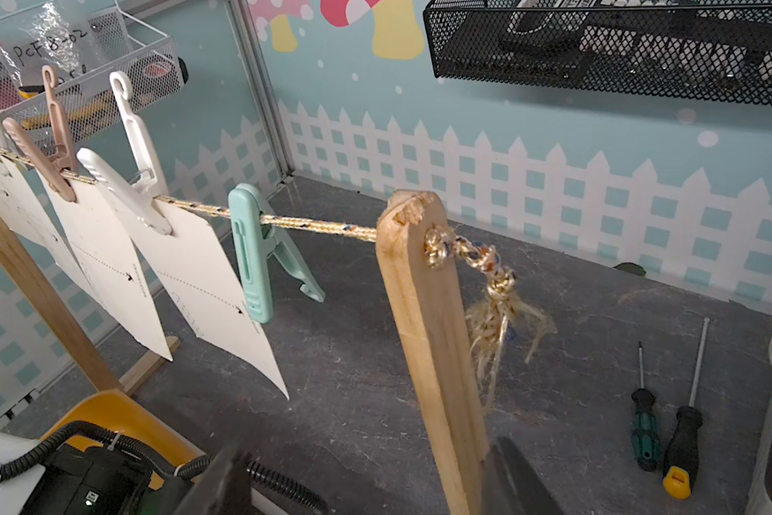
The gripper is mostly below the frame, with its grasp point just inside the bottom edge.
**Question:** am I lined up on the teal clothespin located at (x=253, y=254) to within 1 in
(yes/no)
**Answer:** No.

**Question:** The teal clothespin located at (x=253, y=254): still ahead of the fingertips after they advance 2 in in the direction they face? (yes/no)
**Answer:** Yes.

